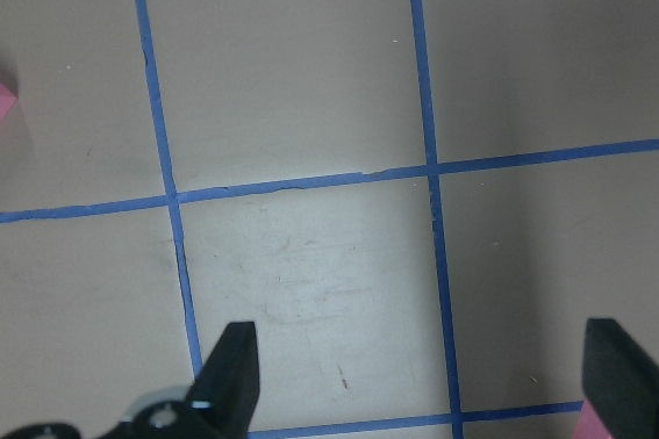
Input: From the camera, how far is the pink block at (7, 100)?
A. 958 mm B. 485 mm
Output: B.
